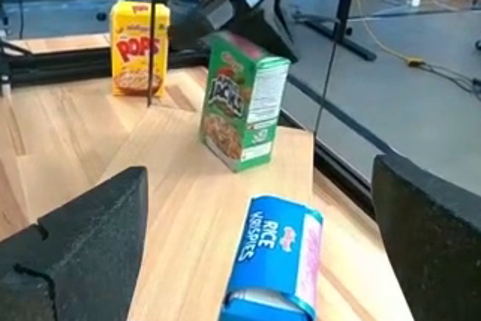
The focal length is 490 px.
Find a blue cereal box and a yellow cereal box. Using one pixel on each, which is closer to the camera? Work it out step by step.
Blue cereal box: pixel (265, 318), depth ~ 18.2 cm
Yellow cereal box: pixel (129, 18), depth ~ 65.1 cm
Depths: 18.2 < 65.1
Closer: blue cereal box
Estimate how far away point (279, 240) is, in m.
0.213
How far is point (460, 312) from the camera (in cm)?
7.3
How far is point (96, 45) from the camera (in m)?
0.848
